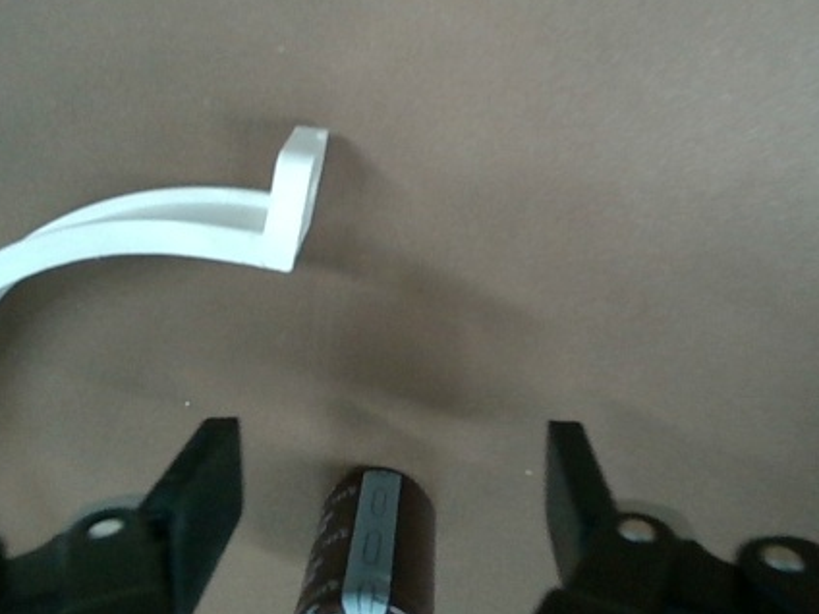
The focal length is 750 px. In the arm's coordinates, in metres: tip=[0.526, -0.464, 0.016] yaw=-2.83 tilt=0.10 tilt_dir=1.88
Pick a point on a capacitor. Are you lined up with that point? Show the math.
Capacitor: pixel (366, 595)
Where the gripper would land: (396, 436)
Error right in the image ≈ -0.004 m
Error up in the image ≈ -0.011 m
Image right, in the arm's axes = (cos(yaw), sin(yaw)) = (cos(-2.83), sin(-2.83)) = (-0.952, -0.307)
Image up, in the arm's axes = (-sin(yaw), cos(yaw)) = (0.307, -0.952)
Move = error right × image right + error up × image up = -0.004 × (-0.952, -0.307) + (-0.011) × (0.307, -0.952) = (0.000, 0.012) m
New position = tip + move = (0.526, -0.464) + (0.000, 0.012) = (0.526, -0.452) m
Distance to move = √(0.000² + 0.012²) = 0.012 m
Lined up (within 0.02 m)? 0.012 < 0.02, so yes
